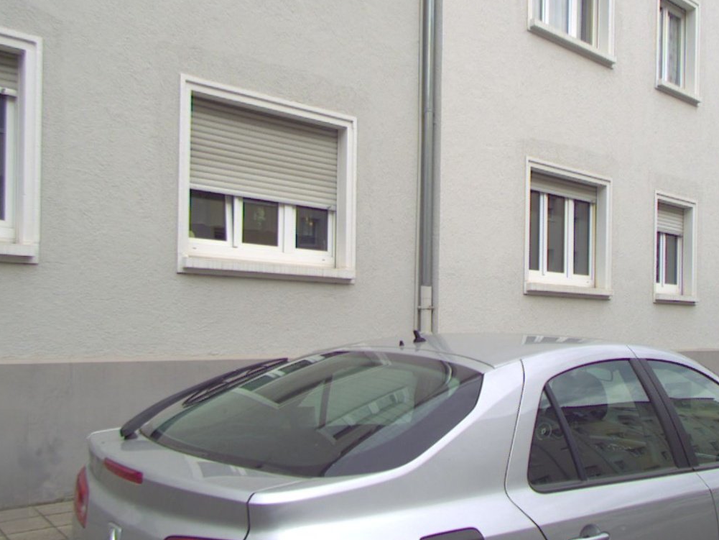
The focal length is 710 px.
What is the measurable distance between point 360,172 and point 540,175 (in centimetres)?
287

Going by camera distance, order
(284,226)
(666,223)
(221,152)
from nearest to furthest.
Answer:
1. (221,152)
2. (284,226)
3. (666,223)

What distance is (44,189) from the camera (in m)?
5.49

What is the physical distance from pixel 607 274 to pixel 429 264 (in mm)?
3312

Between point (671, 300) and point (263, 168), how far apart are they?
6895mm

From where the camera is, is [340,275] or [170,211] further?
[340,275]

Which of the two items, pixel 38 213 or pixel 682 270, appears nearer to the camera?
pixel 38 213

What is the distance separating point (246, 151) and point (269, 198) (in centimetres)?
46

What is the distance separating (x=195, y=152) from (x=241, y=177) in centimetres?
47

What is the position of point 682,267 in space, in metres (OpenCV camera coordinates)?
(5.20, -0.04, 11.23)

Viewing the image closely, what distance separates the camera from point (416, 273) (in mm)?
7716

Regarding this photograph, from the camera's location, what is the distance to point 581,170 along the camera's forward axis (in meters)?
9.26

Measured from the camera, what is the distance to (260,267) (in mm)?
6486

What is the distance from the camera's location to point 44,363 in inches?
210

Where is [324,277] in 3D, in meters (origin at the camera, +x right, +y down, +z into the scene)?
(-0.33, 0.08, 6.97)

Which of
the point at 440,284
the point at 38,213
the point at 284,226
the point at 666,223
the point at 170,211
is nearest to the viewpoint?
the point at 38,213

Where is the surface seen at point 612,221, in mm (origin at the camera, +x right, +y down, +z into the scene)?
(3477, -646, 9665)

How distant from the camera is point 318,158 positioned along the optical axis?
23.7ft

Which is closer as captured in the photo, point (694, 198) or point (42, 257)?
point (42, 257)

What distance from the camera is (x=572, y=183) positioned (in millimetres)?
9398

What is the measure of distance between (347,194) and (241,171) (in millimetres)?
1108

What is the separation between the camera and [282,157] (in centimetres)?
697

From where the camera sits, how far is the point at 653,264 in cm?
1029
